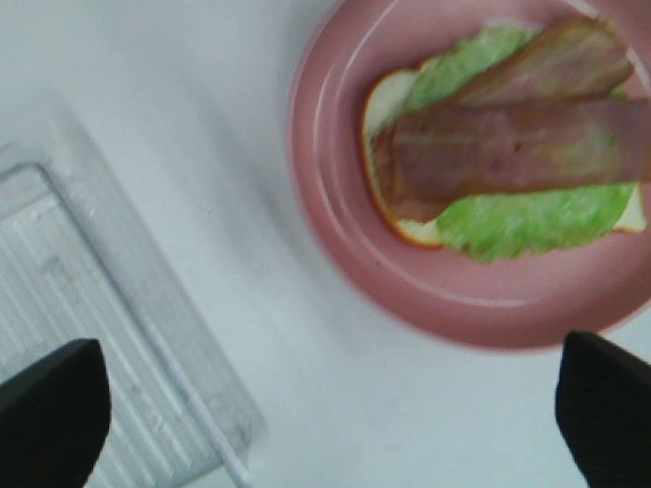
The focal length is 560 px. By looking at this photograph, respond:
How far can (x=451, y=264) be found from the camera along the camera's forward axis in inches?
11.54

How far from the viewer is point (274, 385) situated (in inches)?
12.01

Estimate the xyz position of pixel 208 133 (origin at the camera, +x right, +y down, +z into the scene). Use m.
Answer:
(-0.061, -0.058, 0.293)

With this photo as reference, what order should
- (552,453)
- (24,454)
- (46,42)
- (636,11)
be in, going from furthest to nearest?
(552,453)
(46,42)
(636,11)
(24,454)

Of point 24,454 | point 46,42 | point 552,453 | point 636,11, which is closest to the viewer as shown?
point 24,454

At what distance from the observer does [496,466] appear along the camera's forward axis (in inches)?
12.19

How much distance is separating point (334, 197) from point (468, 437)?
14.9 cm

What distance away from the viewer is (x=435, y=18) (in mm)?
284

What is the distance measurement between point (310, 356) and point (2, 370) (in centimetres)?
16.2

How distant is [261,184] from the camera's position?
295 millimetres

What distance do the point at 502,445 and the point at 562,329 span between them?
75mm

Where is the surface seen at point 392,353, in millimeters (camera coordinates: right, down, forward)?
(36, 59, 304)

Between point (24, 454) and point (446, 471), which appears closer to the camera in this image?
point (24, 454)

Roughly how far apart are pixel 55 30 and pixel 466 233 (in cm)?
23.1

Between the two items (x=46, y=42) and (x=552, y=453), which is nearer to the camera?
(x=46, y=42)

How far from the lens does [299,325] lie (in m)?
0.302

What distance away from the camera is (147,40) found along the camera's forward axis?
28.8 centimetres

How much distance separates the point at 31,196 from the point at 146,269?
6.9cm

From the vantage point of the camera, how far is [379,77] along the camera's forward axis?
279 millimetres

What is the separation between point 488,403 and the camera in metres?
0.307

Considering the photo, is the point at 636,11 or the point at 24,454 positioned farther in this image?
the point at 636,11

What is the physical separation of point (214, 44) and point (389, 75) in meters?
0.093

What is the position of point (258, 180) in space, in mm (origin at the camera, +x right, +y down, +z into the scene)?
(-35, -34, 295)
